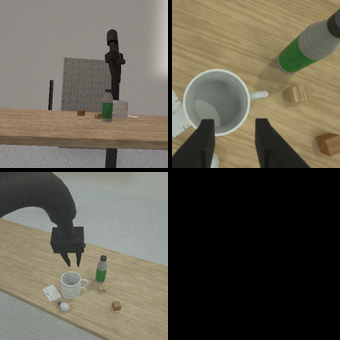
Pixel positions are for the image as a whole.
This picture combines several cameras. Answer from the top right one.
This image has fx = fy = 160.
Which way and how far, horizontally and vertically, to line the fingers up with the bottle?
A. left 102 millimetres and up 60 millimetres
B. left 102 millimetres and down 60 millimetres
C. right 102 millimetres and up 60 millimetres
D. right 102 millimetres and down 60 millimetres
C. right 102 millimetres and up 60 millimetres
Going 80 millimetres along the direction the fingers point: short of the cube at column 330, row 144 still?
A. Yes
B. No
A. Yes
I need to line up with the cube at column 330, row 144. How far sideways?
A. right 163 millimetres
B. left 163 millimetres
A. right 163 millimetres
